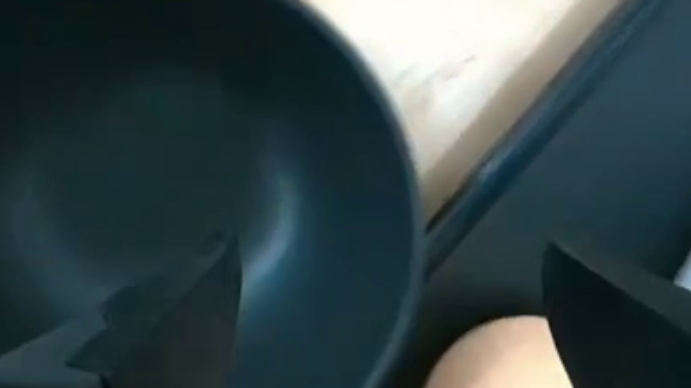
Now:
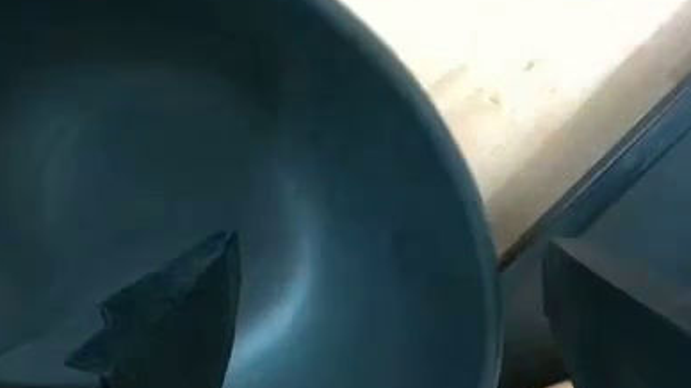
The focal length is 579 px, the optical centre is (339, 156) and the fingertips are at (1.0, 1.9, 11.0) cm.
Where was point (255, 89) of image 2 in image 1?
[246, 93]
